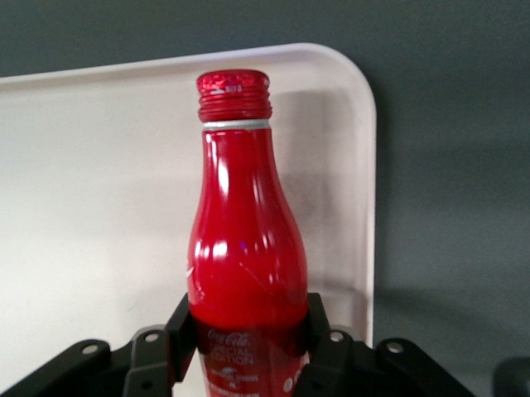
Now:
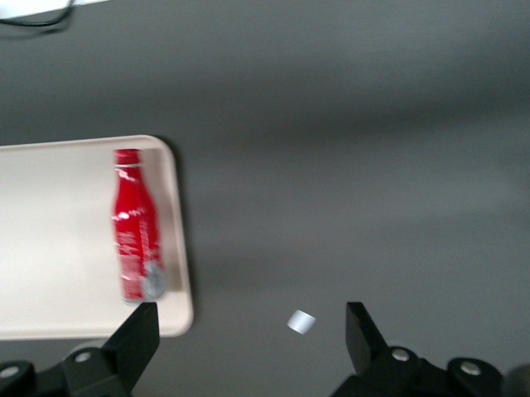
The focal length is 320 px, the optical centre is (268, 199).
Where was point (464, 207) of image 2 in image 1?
out of view
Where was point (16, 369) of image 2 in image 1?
on the gripper
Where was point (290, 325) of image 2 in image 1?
out of view
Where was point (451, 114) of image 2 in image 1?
out of view
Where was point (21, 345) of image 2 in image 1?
out of view
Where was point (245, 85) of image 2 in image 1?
out of view
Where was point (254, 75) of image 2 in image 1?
out of view
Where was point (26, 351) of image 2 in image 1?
out of view
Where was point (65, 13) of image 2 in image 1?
out of view
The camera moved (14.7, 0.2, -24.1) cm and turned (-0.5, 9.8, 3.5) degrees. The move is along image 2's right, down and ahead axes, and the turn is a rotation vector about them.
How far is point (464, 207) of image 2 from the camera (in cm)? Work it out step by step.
In image 1: out of view, so can't triangulate
Depth by eye ≈ 38.4 cm
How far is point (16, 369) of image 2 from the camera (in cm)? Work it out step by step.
In image 1: it moves with the camera, so can't triangulate
Depth by eye ≈ 9.5 cm
